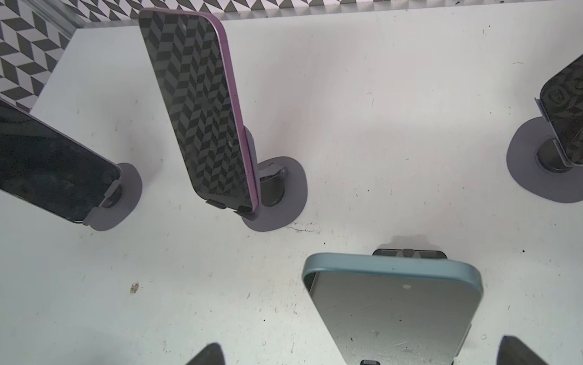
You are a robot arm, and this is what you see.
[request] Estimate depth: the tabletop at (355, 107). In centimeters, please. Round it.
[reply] 34cm
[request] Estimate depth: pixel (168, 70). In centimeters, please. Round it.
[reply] 23cm
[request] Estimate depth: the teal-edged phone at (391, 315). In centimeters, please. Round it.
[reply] 12cm
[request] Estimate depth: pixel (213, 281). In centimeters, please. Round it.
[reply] 32cm
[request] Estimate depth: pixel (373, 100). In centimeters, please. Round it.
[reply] 33cm
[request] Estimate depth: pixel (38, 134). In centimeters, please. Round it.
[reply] 34cm
